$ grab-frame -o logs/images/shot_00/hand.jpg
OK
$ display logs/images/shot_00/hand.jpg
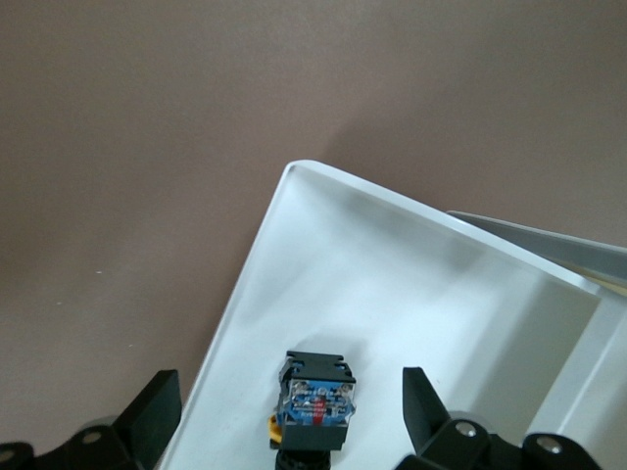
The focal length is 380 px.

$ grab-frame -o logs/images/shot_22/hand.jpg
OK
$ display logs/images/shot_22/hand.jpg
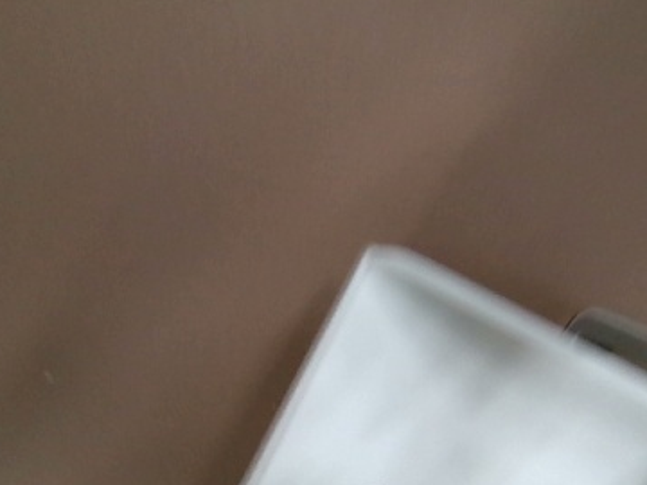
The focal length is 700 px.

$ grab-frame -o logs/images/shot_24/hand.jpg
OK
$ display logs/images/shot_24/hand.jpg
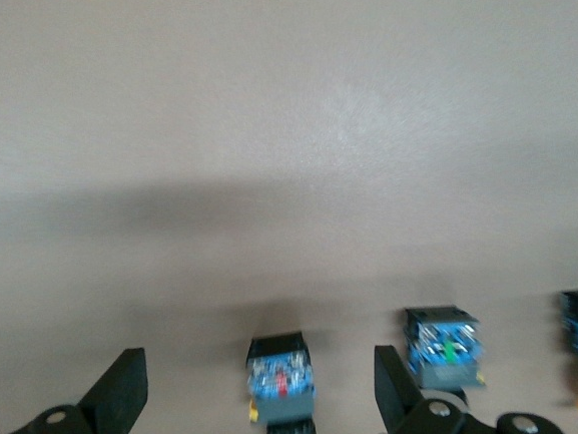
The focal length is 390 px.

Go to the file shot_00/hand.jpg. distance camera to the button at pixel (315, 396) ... 18.3 centimeters
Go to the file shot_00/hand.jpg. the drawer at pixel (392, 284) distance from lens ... 20.7 centimeters
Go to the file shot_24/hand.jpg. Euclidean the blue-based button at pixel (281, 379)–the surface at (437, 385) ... 8.6 centimeters
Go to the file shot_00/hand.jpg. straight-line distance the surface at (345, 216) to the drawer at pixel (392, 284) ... 4.7 centimeters
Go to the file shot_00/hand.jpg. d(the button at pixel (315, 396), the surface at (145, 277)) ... 15.6 centimeters
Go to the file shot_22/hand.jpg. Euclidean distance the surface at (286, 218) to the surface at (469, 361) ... 11.3 centimeters
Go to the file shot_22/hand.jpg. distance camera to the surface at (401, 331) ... 24.2 centimeters
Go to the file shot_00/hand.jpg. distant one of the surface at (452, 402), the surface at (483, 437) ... The surface at (452, 402)
